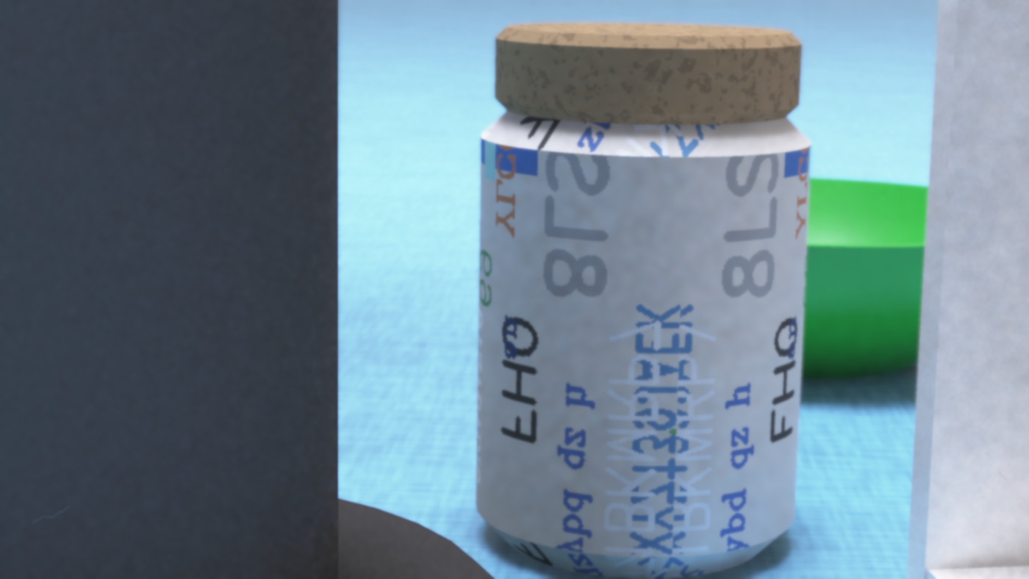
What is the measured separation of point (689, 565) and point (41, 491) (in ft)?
0.56

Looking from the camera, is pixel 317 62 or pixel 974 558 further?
pixel 974 558

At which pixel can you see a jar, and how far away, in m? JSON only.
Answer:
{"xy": [641, 295], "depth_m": 0.324}

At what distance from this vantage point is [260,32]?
7.66 inches

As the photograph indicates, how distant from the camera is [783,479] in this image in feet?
1.13

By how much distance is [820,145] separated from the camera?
3.545 ft

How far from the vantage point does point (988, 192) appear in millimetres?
311

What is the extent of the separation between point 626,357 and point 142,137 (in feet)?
0.50

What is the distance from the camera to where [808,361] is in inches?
19.14

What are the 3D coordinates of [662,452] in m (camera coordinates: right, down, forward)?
(0.026, 0.028, 0.329)

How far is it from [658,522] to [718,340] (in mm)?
34

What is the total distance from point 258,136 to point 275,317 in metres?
0.02

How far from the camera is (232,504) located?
199 mm

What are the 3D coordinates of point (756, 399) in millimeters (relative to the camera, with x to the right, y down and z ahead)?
(43, 19, 335)

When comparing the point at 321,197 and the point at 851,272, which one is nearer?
the point at 321,197

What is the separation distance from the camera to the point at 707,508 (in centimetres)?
33.3

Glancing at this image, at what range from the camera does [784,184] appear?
0.33 m

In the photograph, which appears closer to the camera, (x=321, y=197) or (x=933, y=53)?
(x=321, y=197)
